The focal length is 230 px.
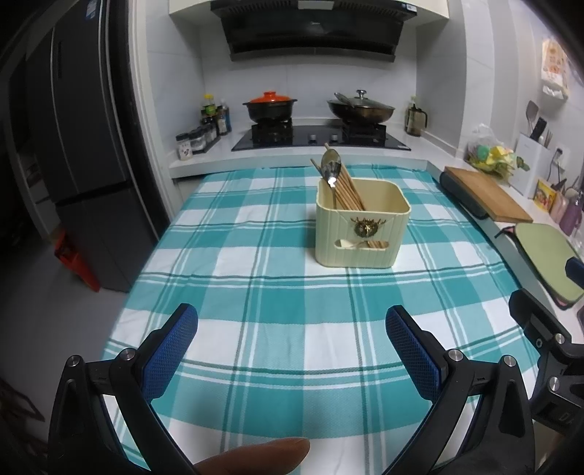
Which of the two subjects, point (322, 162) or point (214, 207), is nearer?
point (322, 162)

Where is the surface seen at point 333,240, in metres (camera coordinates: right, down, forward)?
(0.071, -0.002, 0.369)

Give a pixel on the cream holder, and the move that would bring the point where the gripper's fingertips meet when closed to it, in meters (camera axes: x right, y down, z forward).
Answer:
[361,234], offset (0.115, -0.047, 0.219)

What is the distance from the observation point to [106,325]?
3.467ft

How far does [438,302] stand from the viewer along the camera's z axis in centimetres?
32.4

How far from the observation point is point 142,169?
0.69 meters

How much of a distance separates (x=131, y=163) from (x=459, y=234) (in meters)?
1.09

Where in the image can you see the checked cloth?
[256,278]

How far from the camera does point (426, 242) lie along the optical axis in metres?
0.44

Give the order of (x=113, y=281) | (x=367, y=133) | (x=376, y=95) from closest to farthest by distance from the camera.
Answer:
(x=367, y=133) → (x=376, y=95) → (x=113, y=281)

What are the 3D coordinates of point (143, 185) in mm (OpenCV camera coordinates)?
(-575, -222, 732)

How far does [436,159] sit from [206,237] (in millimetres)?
885

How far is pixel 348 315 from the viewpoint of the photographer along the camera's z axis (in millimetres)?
329

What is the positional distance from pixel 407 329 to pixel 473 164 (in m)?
1.02

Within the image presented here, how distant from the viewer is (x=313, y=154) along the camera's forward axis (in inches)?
29.09

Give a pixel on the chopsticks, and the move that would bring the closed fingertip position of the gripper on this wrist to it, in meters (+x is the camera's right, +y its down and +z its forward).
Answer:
(349, 192), offset (0.113, -0.130, 0.284)

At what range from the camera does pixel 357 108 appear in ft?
2.52

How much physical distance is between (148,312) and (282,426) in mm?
294

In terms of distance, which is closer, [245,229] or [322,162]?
[322,162]

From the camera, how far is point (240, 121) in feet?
3.82
